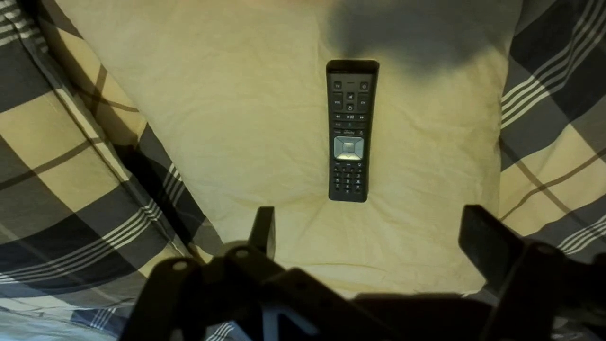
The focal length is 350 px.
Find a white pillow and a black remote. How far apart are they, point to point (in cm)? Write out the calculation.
White pillow: pixel (289, 142), depth ≈ 41.5 cm
Black remote: pixel (348, 128), depth ≈ 36.5 cm
Difference across the image ≈ 6.6 cm
Depth difference = 41.5 − 36.5 = 5.0 cm
Total distance = √(difference across the image² + depth difference²) = √(6.6² + 5.0²) = 8.3 cm
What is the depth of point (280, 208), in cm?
49.1
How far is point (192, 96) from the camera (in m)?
0.401
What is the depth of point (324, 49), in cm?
34.5
